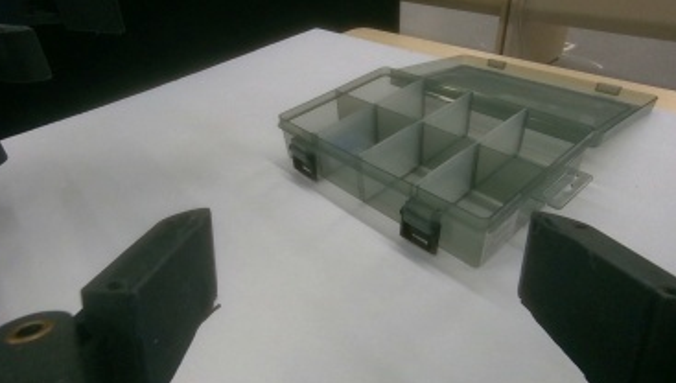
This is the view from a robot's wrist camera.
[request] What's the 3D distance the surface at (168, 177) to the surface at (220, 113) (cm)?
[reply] 12.0 cm
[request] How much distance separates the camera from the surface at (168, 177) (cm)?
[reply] 34.9 cm
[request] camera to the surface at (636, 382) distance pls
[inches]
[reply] 2.4 in
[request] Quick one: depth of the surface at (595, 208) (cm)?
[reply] 26.8 cm
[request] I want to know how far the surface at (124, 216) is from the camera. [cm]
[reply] 31.2 cm
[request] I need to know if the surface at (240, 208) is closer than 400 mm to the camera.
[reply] yes
